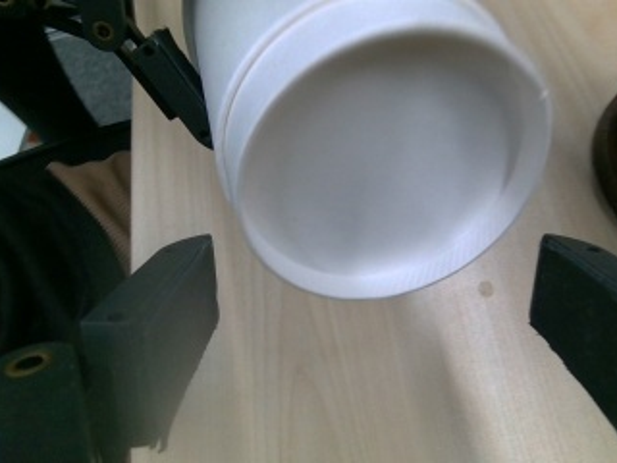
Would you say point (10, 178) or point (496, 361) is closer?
point (496, 361)

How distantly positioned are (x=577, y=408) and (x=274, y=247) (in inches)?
5.41

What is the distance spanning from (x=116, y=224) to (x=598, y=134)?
11.25 inches

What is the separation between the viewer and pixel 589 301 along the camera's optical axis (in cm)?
7.4

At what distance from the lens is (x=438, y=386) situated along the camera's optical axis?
0.158 metres

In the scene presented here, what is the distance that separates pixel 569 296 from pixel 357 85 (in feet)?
0.195

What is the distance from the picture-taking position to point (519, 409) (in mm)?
150

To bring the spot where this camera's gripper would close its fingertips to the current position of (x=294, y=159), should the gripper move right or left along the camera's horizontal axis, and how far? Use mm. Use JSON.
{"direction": "left", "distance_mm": 19}

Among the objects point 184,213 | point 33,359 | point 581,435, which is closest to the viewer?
point 33,359

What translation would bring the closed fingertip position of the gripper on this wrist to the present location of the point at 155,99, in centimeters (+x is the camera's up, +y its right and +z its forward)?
(4.6, -6.2, 1.6)

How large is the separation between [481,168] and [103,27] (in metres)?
0.104

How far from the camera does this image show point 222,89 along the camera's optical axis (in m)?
0.077

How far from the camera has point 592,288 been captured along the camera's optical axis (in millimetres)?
73

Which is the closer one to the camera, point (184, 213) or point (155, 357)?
point (155, 357)

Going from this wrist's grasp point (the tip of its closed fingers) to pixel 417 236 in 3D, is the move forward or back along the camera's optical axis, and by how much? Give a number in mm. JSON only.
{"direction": "back", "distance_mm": 20}

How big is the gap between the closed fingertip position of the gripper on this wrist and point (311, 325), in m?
0.073

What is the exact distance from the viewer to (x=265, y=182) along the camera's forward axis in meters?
0.075

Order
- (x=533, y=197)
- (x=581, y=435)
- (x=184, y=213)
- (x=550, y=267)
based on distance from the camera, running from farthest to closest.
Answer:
(x=184, y=213) → (x=533, y=197) → (x=581, y=435) → (x=550, y=267)

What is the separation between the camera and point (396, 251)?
3.66 inches

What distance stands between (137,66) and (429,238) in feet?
0.301

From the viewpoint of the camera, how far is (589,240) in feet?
0.545

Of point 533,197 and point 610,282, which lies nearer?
point 610,282

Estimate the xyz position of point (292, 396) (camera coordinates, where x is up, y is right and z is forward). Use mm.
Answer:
(-65, -6, 167)

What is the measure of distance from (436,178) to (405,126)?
0.049 feet

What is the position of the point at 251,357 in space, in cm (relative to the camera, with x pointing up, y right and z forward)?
(-5.2, -2.3, 17.5)

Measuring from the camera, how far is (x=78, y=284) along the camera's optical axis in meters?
0.270

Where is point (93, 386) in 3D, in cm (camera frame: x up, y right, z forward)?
(-2.3, -3.2, 6.4)
